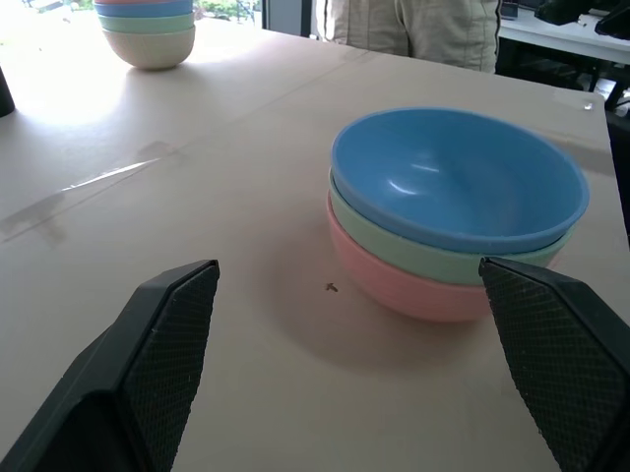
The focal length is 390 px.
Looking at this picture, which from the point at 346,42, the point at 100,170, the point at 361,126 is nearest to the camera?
the point at 361,126

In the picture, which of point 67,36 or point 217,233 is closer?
point 217,233

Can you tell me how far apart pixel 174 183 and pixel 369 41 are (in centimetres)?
69.7

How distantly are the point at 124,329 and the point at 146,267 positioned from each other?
0.658 ft

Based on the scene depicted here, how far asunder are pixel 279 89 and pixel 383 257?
16.12 inches

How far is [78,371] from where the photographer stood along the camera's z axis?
60 millimetres

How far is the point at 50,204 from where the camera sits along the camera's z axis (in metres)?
0.301

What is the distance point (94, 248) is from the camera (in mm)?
264

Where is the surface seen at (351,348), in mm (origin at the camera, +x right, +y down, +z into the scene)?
(19, 60, 211)

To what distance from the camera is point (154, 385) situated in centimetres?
6.5

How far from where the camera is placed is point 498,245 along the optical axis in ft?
0.547

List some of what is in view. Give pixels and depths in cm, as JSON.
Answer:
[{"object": "green bowl", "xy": [434, 258], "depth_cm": 17.1}, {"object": "pink bowl", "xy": [403, 290], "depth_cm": 19.1}]

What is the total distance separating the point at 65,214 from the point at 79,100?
0.250m

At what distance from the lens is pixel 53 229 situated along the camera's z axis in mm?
277

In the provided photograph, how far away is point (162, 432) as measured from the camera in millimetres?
68

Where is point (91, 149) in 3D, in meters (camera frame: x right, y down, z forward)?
(-0.219, -0.085, 0.372)

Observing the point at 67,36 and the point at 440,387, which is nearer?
the point at 440,387

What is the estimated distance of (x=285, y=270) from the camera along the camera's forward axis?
0.832ft
